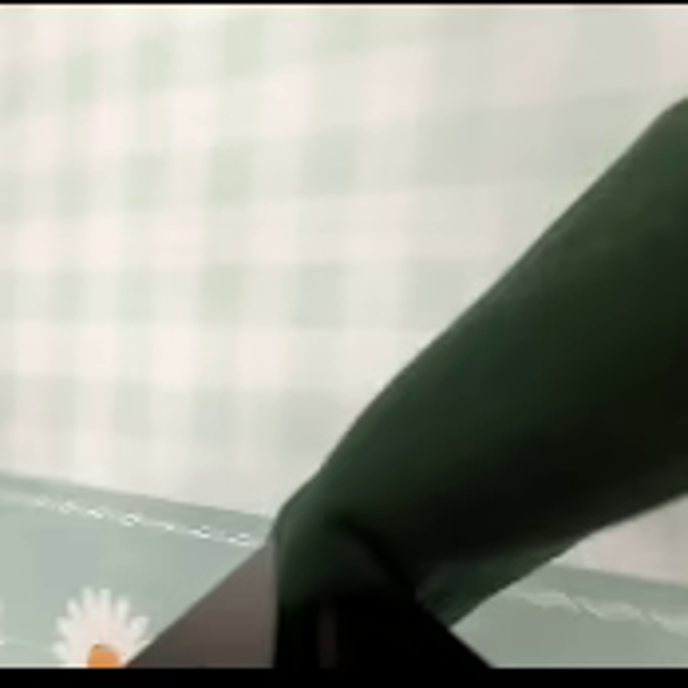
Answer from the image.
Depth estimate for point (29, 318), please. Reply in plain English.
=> 70.8 centimetres or so.
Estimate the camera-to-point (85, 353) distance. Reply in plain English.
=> The depth is 67.1 centimetres.
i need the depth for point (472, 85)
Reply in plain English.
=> Depth: 49.1 centimetres.
